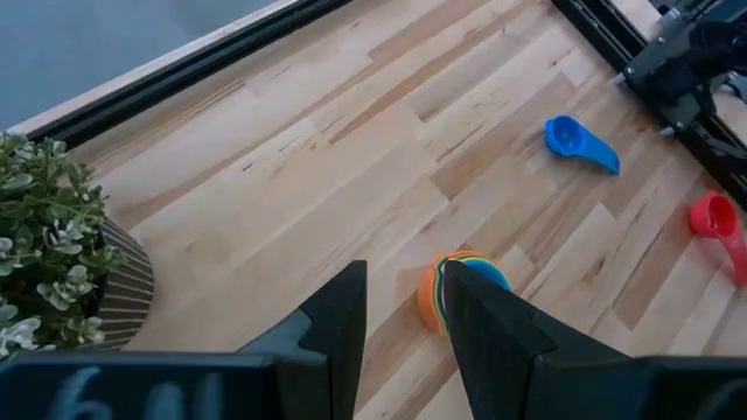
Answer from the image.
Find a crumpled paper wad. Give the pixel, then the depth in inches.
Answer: This image doesn't seem to have a crumpled paper wad in it.
